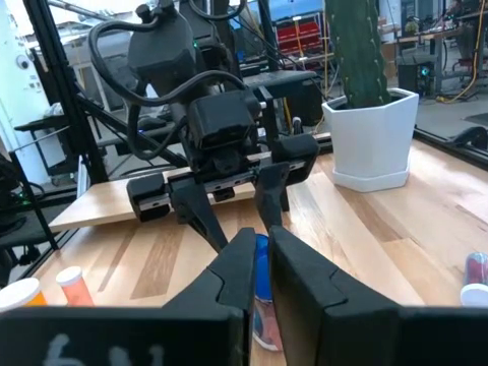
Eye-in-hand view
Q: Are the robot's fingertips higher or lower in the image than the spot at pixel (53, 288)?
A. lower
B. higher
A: B
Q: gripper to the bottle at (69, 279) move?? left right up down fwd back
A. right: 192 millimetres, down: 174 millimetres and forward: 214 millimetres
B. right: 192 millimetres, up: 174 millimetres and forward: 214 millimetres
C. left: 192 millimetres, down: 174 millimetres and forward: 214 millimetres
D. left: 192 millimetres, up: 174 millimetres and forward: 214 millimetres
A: C
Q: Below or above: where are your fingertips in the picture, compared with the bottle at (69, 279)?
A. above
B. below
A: A
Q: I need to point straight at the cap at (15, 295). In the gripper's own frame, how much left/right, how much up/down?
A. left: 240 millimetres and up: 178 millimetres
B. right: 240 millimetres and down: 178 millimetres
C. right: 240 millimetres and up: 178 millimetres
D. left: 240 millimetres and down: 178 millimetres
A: D
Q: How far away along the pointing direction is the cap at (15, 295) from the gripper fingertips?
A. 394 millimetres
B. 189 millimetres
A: B
